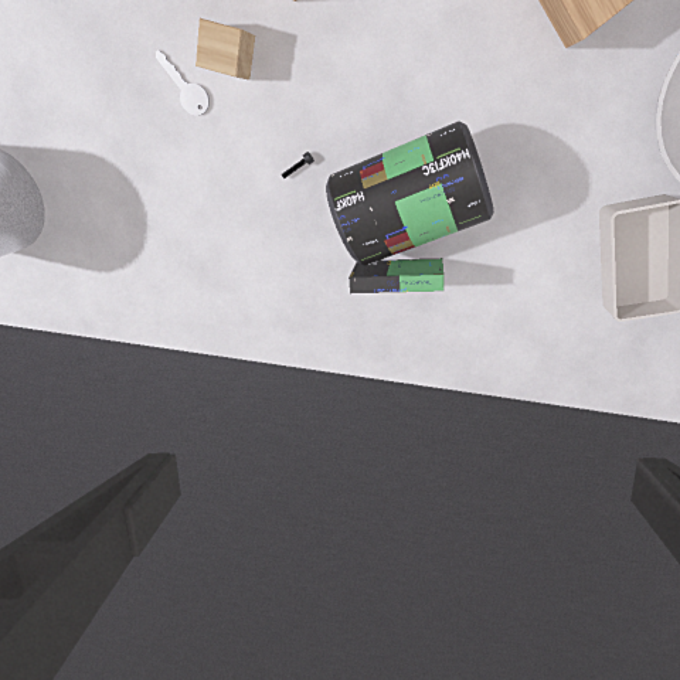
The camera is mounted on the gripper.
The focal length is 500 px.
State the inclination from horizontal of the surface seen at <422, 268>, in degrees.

about 89 deg

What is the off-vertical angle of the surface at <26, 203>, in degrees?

about 1 deg

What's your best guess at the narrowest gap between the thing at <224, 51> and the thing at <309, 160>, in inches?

about 2.7 in

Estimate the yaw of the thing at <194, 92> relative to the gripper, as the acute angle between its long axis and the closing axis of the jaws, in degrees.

about 45 deg

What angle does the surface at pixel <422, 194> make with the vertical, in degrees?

about 86 deg

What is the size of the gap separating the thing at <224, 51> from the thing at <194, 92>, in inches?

about 0.6 in

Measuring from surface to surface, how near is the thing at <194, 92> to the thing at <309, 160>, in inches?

about 3.0 in

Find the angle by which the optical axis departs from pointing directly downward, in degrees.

about 26 deg

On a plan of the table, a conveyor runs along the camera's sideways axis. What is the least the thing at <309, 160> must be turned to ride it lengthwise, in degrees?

about 34 deg

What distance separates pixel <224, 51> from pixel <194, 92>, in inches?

about 2.1 in

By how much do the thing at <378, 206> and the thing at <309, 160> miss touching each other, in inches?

about 1.1 in

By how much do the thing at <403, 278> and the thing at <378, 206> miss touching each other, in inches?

about 0.3 in

